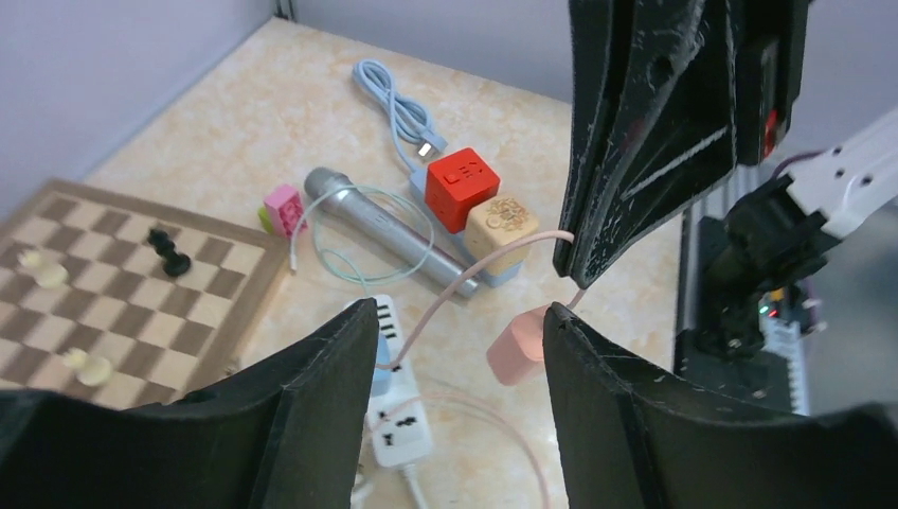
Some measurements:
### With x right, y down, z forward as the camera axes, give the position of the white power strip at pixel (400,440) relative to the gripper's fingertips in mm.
(-47, 137, 236)

